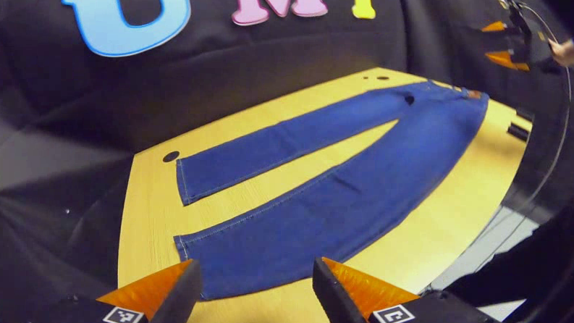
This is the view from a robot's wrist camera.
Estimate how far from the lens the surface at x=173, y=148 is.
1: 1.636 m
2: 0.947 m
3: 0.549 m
3
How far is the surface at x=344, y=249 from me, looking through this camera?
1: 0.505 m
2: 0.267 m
2
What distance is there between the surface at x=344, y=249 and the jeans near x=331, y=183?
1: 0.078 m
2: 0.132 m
2
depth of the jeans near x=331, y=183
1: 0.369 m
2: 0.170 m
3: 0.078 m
1
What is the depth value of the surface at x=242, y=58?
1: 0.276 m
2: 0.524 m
2
